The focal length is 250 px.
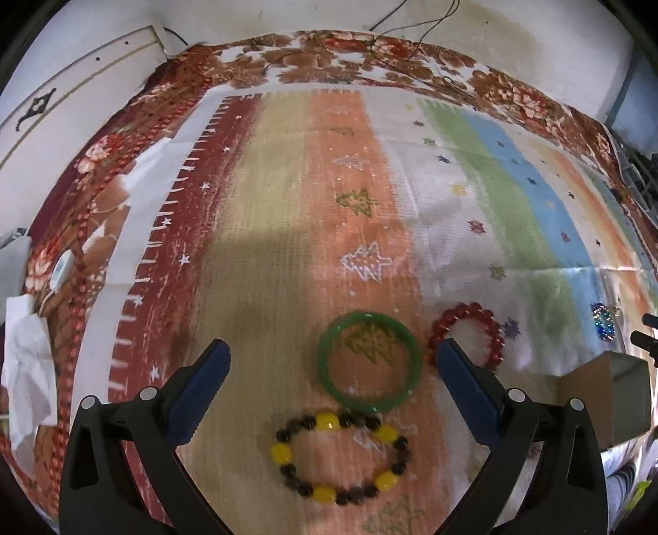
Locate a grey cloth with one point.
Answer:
[12, 263]

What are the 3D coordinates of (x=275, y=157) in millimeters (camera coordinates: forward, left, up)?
(279, 70, 139)

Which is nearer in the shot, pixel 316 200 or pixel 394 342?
pixel 394 342

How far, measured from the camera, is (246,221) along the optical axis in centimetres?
22.7

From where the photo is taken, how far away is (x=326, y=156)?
0.927 ft

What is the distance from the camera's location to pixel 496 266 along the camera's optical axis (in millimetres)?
219

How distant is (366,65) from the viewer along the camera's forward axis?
0.505 meters

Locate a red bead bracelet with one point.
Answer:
(473,311)

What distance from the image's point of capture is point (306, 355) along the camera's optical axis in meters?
0.169

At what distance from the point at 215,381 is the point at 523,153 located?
2.003 ft

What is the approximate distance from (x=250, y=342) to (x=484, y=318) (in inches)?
7.51

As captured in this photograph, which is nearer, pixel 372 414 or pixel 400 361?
pixel 372 414

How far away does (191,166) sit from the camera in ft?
0.891

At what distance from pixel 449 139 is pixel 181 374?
1.457 ft

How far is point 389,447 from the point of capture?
0.446 ft

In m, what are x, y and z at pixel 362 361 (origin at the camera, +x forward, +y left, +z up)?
(0.169, -0.020, -0.063)

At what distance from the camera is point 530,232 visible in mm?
253

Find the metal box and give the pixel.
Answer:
(606, 397)

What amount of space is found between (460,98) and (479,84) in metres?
0.221

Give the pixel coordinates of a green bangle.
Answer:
[329, 380]

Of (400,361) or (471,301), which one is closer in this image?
(400,361)

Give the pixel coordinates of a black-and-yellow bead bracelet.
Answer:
(284, 454)
